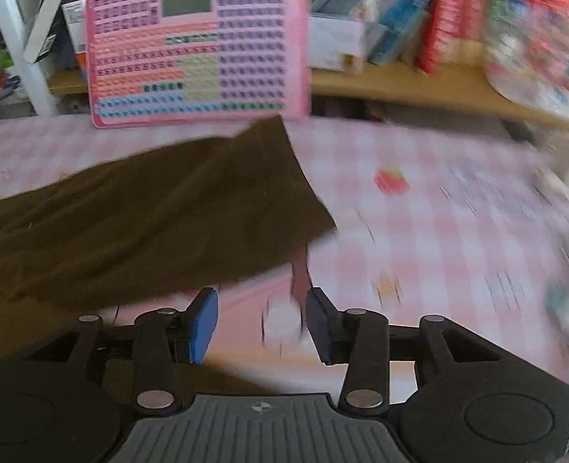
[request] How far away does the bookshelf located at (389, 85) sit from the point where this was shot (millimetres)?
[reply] 436 millimetres
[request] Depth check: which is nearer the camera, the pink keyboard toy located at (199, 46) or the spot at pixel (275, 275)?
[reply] The spot at pixel (275, 275)
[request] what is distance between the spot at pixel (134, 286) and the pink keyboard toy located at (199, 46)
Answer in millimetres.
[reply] 304 millimetres
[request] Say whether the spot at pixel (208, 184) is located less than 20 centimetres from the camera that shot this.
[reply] No
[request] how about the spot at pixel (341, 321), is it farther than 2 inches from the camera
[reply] Yes
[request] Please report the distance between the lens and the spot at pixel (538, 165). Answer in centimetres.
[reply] 39.8 centimetres
